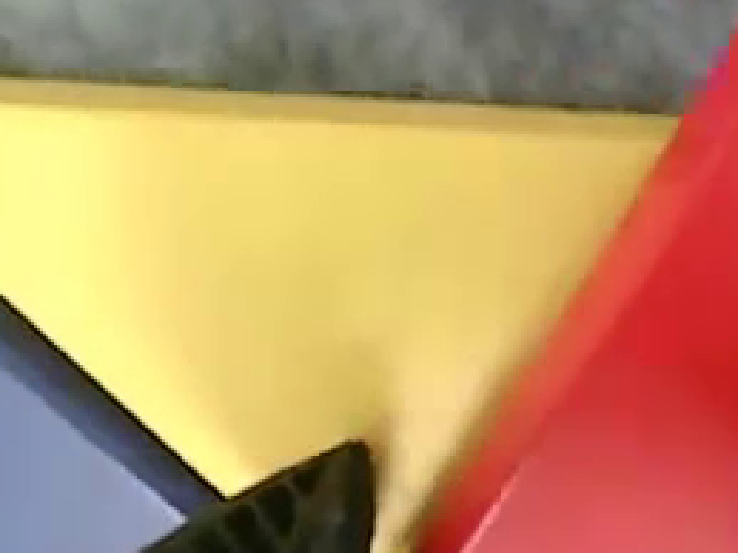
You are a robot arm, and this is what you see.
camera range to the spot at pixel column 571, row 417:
122 mm
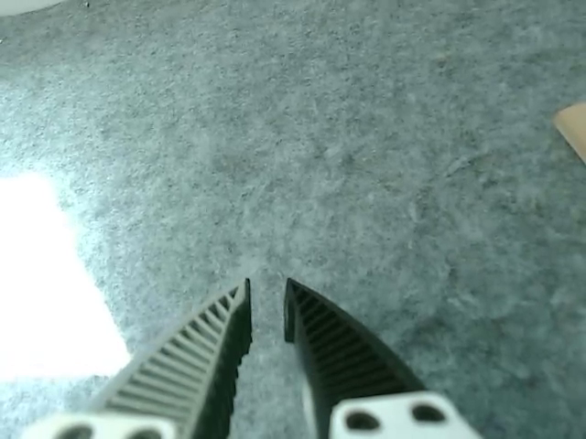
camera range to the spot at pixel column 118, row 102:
260 mm
